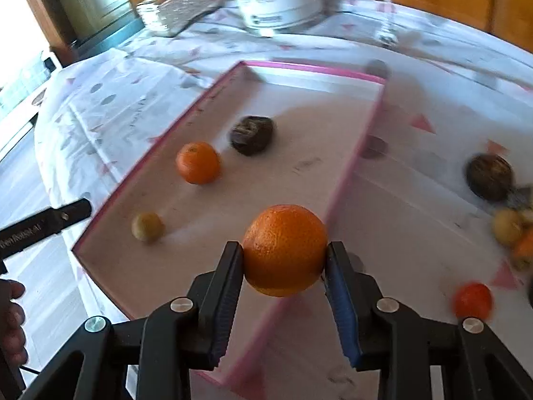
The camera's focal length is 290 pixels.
With the dark round fruit at pixel column 251, row 134 as reference, camera depth of the red tomato at pixel column 472, row 300: closer.
The way the small yellow fruit at pixel column 147, row 226 must go, vertically in the frame, to land at the pink-edged tray at pixel column 346, row 165 is up.
toward the carrot, the camera-relative depth direction for the dark round fruit at pixel column 251, row 134: closer
In this photo, the way the pink-edged tray at pixel column 346, row 165 must go, left or right, to reach the dark round fruit at pixel column 251, row 134 is left.
Which way the pink-edged tray at pixel column 346, row 165 moves to reach the small yellow fruit at pixel column 147, row 226, left or right in the image: left.
Toward the dark round fruit at pixel column 251, row 134, the small yellow fruit at pixel column 147, row 226 must move in the image in this vertical direction: up.
The side of the image the red tomato at pixel column 472, row 300 must move toward to reach the dark round fruit at pixel column 251, row 134 is the left.
